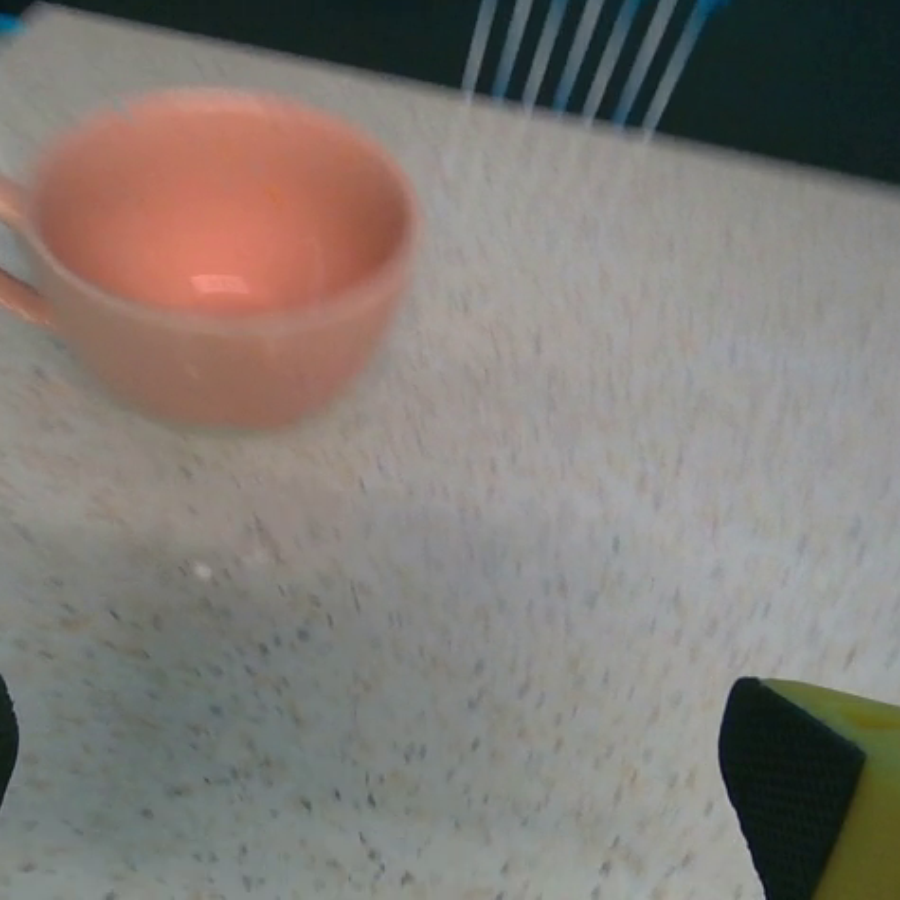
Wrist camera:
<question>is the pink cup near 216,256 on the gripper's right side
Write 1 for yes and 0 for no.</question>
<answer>0</answer>
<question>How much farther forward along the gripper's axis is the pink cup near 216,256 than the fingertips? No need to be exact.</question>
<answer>0.21 m</answer>
